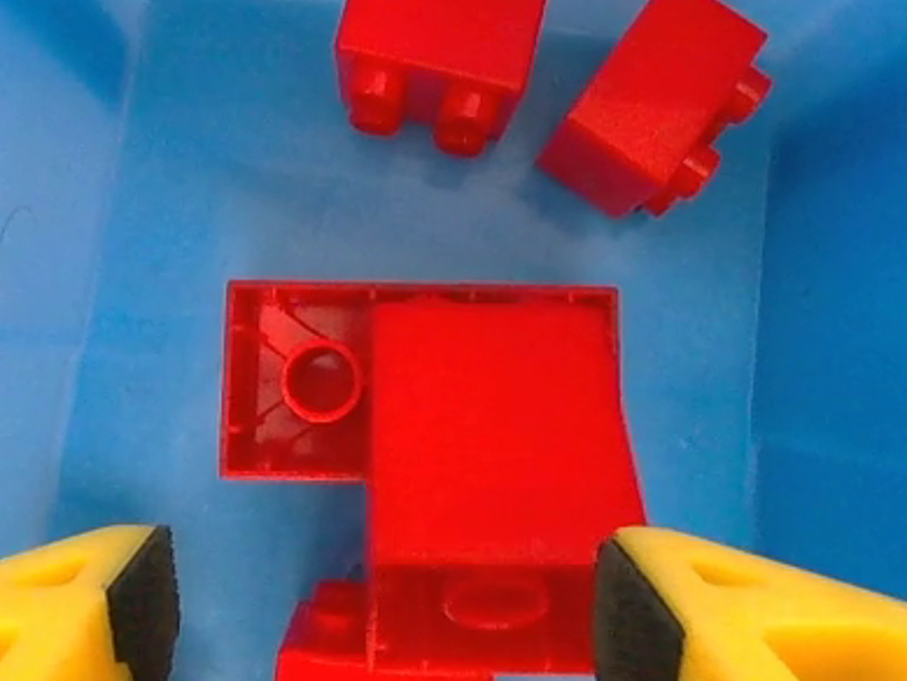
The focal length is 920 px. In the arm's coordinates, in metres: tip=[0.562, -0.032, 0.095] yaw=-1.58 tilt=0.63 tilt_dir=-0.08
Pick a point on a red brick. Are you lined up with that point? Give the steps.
Red brick: pixel (490, 460)
Where the gripper would land if lowered straight down: (380, 547)
Offset right in the image ~ 0.014 m
Offset up in the image ~ 0.010 m
Image right, in the arm's axes = (cos(yaw), sin(yaw)) = (cos(-1.58), sin(-1.58)) = (-0.009, -1.000)
Image up, in the arm's axes = (-sin(yaw), cos(yaw)) = (1.000, -0.009)
Move = offset right * image right + offset up * image up = 0.014 * (-0.009, -1.000) + 0.010 * (1.000, -0.009) = (0.010, -0.014) m
New position = tip + move = (0.562, -0.032) + (0.010, -0.014) = (0.572, -0.046) m
Length of the move = sqrt(0.010**2 + (-0.014)**2) = 0.017 m
Lined up (within 0.02 m)? 0.017 < 0.02, so yes
